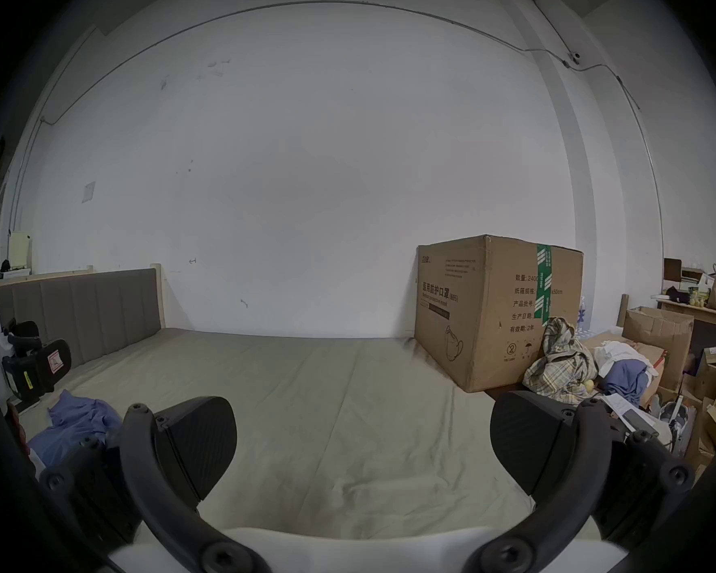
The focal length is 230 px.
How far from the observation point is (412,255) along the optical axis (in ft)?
3.930

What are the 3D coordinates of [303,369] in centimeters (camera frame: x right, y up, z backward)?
(-20.4, -30.7, -80.6)

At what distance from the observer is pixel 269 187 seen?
109.7 cm

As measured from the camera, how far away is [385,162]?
112.8 centimetres

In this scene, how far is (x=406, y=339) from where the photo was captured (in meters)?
1.190

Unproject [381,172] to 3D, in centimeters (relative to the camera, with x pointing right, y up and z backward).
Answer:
(12.5, 61.2, -113.3)

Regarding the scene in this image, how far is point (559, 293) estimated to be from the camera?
627mm

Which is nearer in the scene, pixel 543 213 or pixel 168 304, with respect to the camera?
pixel 168 304

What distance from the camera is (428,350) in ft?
3.325

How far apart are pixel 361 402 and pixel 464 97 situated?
1.828m

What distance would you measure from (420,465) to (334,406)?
0.959ft

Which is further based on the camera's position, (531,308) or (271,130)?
(271,130)

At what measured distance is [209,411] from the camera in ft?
0.225

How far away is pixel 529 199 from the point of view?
121.2 centimetres

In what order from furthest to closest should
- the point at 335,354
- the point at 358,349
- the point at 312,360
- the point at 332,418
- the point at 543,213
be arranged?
the point at 543,213
the point at 358,349
the point at 335,354
the point at 312,360
the point at 332,418

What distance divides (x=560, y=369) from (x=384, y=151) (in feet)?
4.156

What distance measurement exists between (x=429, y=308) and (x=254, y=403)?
2.673ft

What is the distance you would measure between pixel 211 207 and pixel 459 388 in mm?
1453

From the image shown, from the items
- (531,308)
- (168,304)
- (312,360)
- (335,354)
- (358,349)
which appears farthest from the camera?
(168,304)

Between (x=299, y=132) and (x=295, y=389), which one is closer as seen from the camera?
(x=295, y=389)

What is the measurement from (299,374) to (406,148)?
1238 mm

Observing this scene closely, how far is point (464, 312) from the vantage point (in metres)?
0.715

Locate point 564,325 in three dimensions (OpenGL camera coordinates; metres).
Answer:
(0.692, -0.134, -0.558)
